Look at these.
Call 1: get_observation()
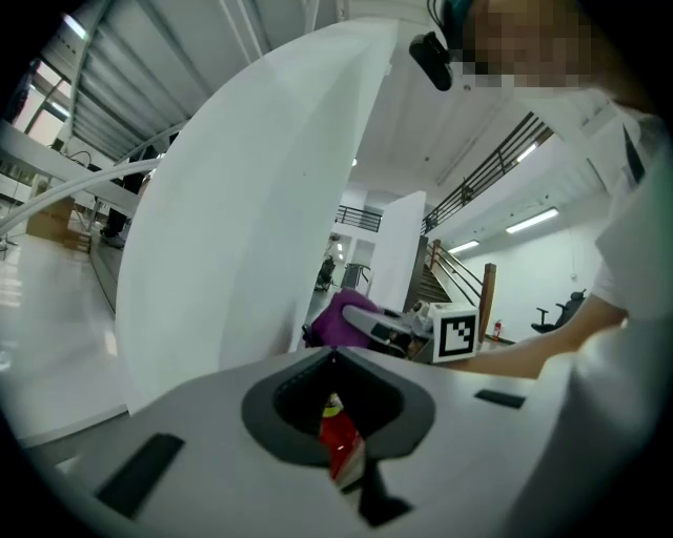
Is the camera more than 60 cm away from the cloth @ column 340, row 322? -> No
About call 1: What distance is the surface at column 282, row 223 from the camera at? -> It's roughly 12.8 cm from the lens.
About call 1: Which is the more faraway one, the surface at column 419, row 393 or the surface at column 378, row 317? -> The surface at column 378, row 317 is farther.
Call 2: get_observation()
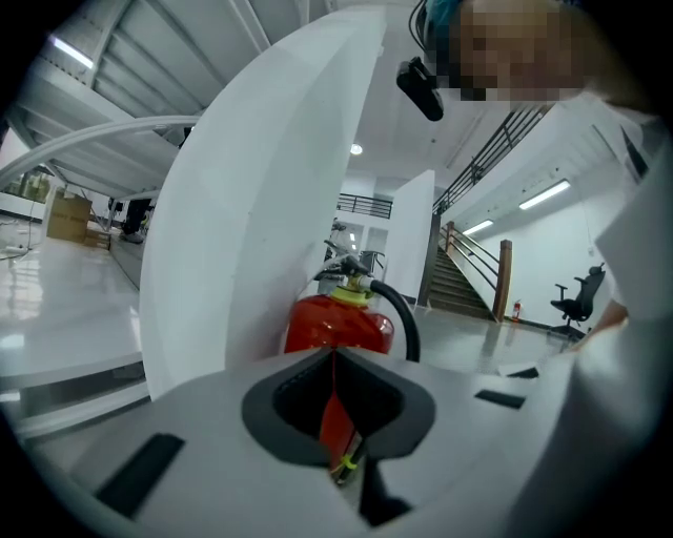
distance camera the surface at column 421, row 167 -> I'd say 454.2 cm.
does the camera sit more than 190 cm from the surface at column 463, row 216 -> Yes
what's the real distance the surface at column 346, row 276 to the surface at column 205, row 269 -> Best guess: 15.2 cm.
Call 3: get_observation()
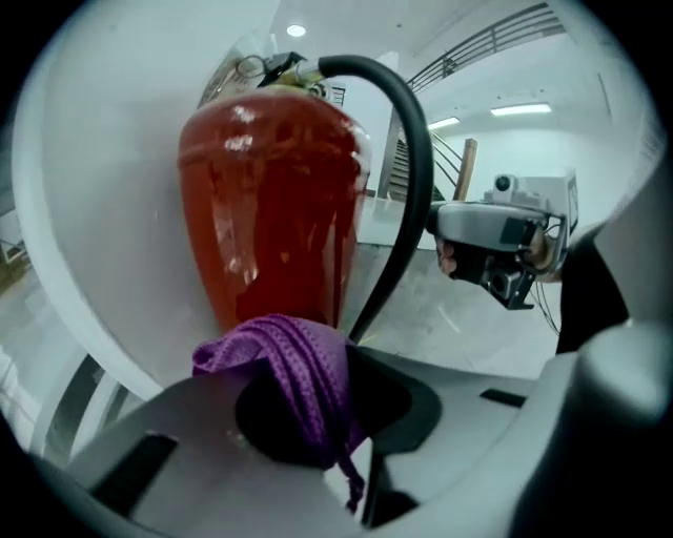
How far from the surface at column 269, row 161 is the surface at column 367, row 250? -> The distance is about 18.0 cm.
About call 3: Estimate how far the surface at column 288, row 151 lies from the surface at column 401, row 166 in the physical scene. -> I get 294.4 cm.
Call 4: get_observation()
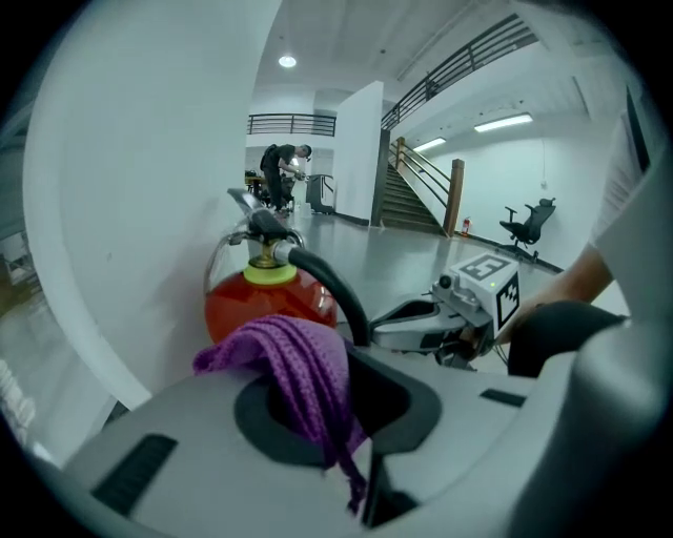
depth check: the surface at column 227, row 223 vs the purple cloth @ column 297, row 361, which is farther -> It would be the surface at column 227, row 223.
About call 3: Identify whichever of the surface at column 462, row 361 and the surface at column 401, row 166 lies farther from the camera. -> The surface at column 401, row 166 lies farther out.
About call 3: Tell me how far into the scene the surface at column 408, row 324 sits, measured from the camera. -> Somewhere near 30.5 cm.
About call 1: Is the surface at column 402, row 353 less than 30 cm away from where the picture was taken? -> Yes
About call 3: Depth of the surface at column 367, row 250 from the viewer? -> 22.2 cm from the camera.
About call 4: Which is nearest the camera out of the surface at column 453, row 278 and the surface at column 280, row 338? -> The surface at column 280, row 338, by the look of it.
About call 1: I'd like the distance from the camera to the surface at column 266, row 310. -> It's 14.0 cm away.
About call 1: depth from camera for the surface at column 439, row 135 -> Its depth is about 313.5 cm.
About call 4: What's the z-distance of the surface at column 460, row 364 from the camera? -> The surface at column 460, row 364 sits about 15.1 cm away.
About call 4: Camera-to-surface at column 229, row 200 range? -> Estimated at 17.8 cm.
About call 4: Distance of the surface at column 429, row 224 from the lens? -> Somewhere near 229.0 cm.
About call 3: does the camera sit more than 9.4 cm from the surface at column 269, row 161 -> No
